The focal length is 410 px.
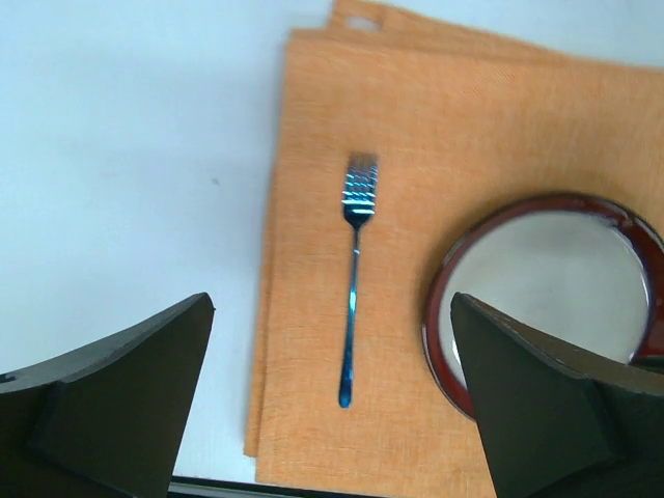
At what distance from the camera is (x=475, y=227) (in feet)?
0.991

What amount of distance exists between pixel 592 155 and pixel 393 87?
0.527 ft

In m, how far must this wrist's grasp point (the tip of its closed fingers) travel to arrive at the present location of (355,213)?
0.174

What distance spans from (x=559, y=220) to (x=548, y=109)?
0.273 ft

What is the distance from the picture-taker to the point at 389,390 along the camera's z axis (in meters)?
0.347

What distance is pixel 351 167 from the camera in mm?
304

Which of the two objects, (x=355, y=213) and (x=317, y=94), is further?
(x=355, y=213)

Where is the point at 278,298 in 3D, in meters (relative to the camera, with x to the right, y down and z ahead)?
(-0.044, 0.034, 0.321)

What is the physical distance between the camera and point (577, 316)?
1.074 ft

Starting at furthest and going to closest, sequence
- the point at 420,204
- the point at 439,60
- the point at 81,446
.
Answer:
the point at 420,204
the point at 439,60
the point at 81,446

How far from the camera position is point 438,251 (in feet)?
1.063

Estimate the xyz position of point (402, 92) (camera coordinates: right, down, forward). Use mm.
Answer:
(48, -116, 289)

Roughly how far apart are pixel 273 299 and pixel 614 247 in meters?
0.271

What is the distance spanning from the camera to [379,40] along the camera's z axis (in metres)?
0.282

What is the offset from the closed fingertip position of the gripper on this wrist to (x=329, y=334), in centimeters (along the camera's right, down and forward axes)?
(-0.2, 4.8, 18.7)

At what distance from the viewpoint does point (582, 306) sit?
0.326 meters

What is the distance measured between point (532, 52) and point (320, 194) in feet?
0.601

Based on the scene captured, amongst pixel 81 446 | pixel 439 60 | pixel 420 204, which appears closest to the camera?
pixel 81 446

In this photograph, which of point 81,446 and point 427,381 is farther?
point 427,381

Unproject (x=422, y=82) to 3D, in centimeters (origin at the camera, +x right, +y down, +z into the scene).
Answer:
(6.3, -12.2, 28.7)

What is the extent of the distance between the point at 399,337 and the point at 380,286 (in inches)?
1.85

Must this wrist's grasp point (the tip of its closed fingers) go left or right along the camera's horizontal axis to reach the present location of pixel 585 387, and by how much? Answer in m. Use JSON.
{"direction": "right", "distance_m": 0.045}

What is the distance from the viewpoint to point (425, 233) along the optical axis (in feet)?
1.054

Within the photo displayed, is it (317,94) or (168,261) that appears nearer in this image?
(317,94)

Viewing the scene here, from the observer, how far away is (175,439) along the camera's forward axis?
116 millimetres

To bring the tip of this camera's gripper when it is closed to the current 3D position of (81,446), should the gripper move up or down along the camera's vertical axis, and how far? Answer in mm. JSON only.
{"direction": "down", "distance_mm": 18}

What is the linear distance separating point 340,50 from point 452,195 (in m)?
0.134
